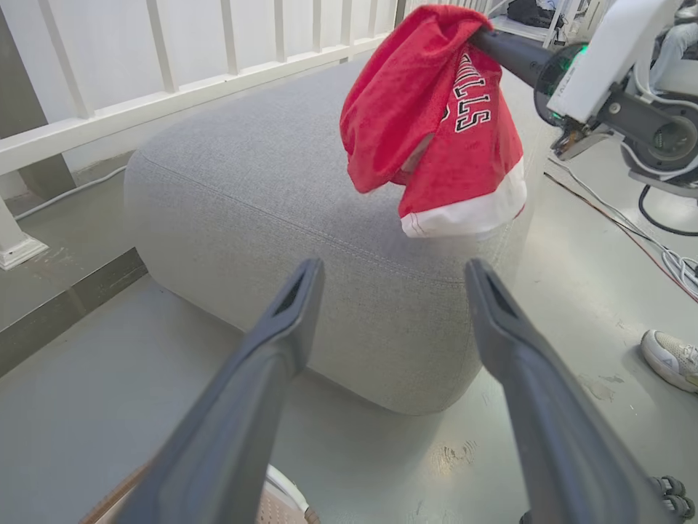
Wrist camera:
<question>Which is at a greater distance from the camera, the surface at column 160, row 196 or the surface at column 579, row 356?</question>
<answer>surface at column 579, row 356</answer>
<question>Which is closer to the camera if you compare the surface at column 393, row 329 and the surface at column 500, row 354?</question>
<answer>surface at column 500, row 354</answer>
<question>the depth at the surface at column 286, row 180? Give it in inches. Roughly is fine. Digits only.</question>
<answer>17</answer>
<question>Not the pixel distance, the real one: how far is the surface at column 286, row 180 from the surface at column 30, row 95? Give it in inches. Roughly is fine. Digits only.</question>
<answer>26</answer>
<question>What depth does the camera see the surface at column 30, row 95 at? Give it in inches. Roughly is fine. Digits only.</question>
<answer>28</answer>
<question>Q: distance between the surface at column 57, row 219 and the surface at column 393, row 329? Give it in inches. Roughly is fine. Digits only.</question>
<answer>29</answer>
<question>Can you tell how far the surface at column 57, row 219 is from the camera? Give it in inches. Roughly is fine. Digits only.</question>
<answer>29</answer>
<question>How much distance lies between the surface at column 500, row 354 and the surface at column 160, row 196, point to point? Give it in inches. Roughly is fine. Digits only.</question>
<answer>19</answer>
